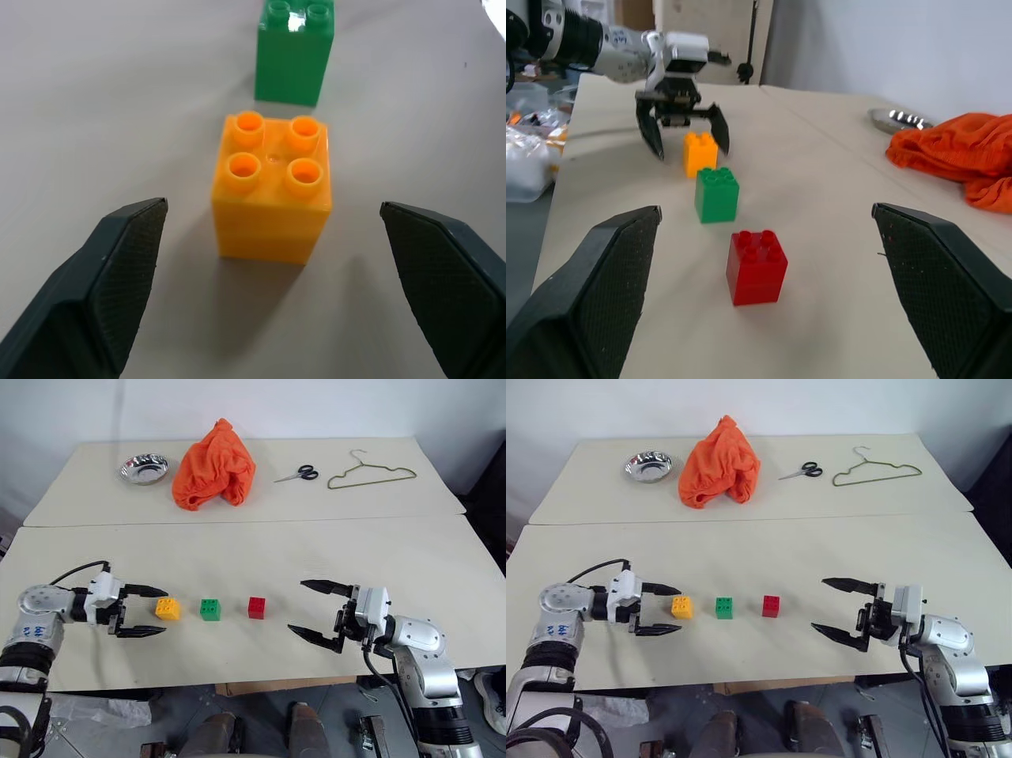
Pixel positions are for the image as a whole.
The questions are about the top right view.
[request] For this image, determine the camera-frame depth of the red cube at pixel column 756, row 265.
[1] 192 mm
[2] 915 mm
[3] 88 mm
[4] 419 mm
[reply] 1
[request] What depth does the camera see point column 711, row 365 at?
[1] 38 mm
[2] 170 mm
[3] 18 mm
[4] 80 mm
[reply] 2
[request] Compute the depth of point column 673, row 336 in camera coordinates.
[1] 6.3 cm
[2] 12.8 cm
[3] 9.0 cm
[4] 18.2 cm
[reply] 4
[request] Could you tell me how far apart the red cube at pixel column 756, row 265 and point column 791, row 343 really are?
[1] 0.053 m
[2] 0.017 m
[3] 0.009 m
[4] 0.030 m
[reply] 1
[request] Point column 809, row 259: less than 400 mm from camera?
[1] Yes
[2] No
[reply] 1
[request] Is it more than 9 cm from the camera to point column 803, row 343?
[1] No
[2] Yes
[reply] 2
